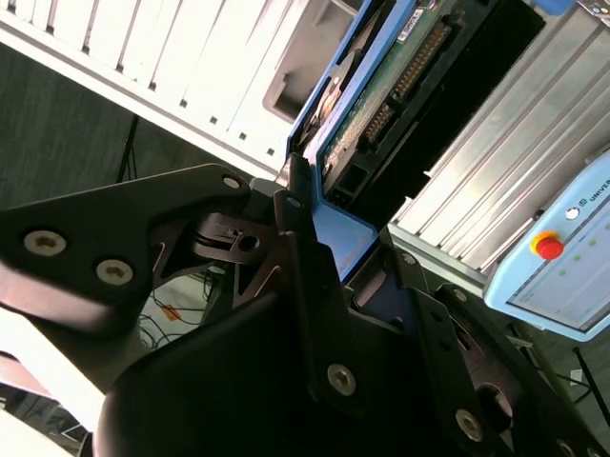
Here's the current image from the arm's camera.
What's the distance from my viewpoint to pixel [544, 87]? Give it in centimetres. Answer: It's 42.9 centimetres away.
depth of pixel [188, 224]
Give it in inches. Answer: Roughly 4.0 inches from the viewpoint.
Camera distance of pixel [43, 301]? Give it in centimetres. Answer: 6.3 centimetres or so.
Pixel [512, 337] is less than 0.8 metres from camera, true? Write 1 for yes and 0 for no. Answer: 0
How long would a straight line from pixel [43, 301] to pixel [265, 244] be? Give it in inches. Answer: Around 2.3 inches.
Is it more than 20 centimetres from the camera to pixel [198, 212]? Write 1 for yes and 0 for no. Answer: 0
